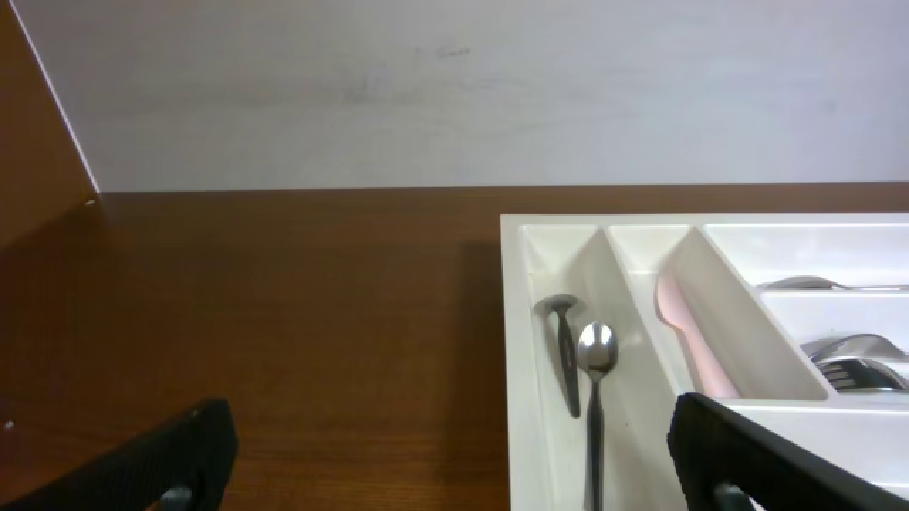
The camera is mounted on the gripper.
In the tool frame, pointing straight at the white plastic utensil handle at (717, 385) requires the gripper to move down.
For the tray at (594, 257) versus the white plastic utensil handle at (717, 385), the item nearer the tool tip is the white plastic utensil handle.
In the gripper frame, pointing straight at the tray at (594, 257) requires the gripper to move down.
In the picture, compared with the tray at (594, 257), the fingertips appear lower.
